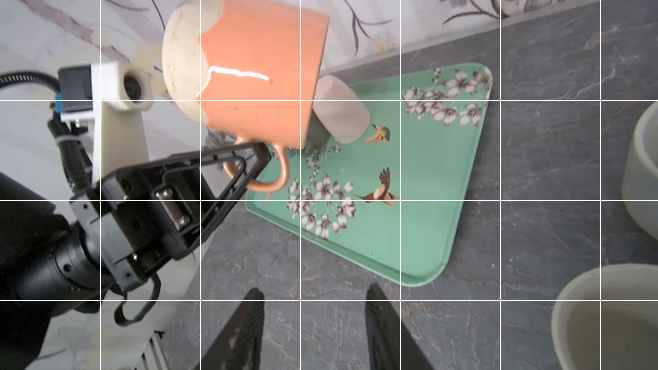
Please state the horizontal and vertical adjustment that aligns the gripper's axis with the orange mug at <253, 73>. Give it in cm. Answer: Shift 3.2 centimetres left and 6.4 centimetres up.
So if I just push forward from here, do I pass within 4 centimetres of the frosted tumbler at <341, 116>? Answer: No
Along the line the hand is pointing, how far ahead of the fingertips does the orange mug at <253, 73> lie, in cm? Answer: 8.8 centimetres ahead.
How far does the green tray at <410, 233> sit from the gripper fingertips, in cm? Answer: The green tray at <410, 233> is 25.7 centimetres away.
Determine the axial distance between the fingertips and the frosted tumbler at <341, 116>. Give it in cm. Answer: Approximately 35.0 centimetres.
